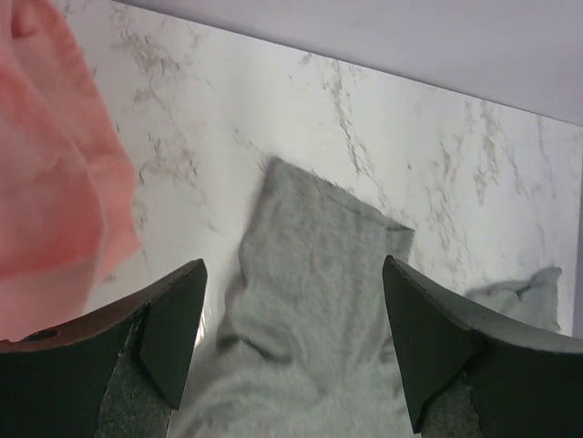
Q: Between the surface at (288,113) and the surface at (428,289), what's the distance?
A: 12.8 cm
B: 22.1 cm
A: B
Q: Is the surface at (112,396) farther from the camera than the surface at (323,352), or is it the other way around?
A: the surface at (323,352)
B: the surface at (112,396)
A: A
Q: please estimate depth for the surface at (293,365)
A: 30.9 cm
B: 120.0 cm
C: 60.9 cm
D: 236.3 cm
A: A
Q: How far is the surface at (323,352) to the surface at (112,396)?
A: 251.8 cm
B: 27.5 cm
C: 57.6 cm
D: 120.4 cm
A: B
